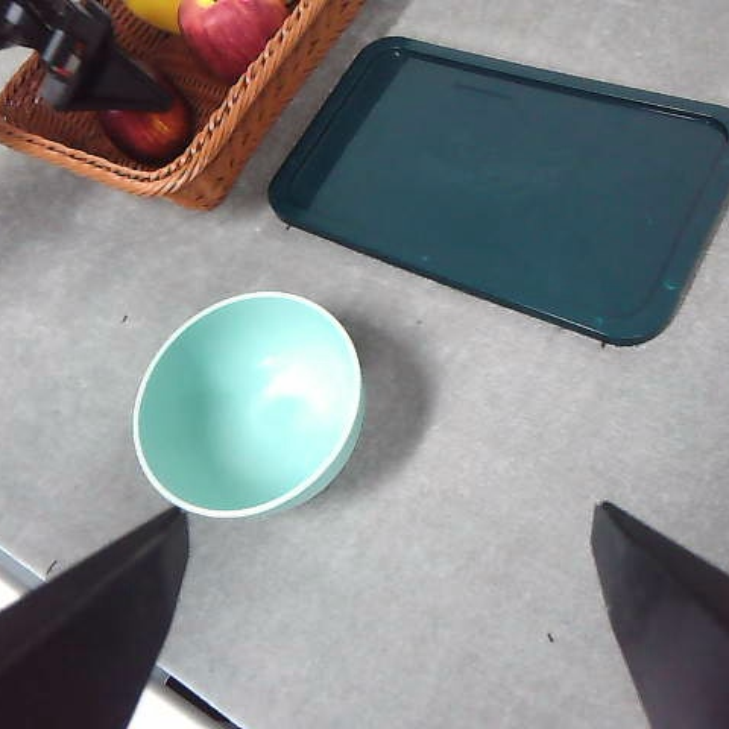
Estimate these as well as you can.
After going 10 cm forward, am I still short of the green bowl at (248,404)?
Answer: Yes.
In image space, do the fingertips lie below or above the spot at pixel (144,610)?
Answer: The fingertips appear above the spot at pixel (144,610) in the camera image.
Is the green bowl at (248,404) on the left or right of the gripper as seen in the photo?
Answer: Easy: left.
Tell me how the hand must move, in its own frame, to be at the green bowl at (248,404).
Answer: It's 8.3 cm to the left, 9.5 cm down and 25.9 cm forward.
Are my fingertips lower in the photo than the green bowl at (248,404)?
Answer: Yes.
